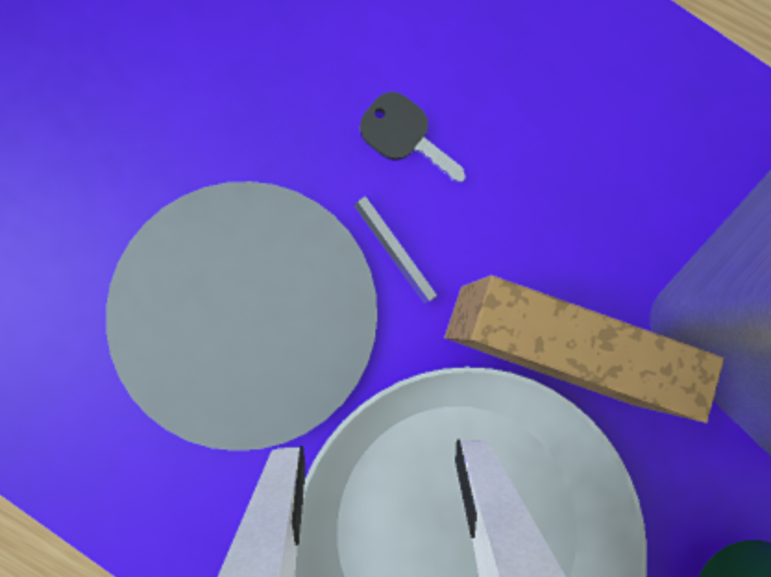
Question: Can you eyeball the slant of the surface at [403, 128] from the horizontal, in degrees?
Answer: 0

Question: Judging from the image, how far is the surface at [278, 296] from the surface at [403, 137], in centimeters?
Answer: 7.1

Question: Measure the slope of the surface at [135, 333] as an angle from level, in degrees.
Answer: 0

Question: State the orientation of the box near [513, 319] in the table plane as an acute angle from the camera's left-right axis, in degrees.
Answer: 19

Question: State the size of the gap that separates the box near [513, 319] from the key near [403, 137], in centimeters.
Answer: 3.7

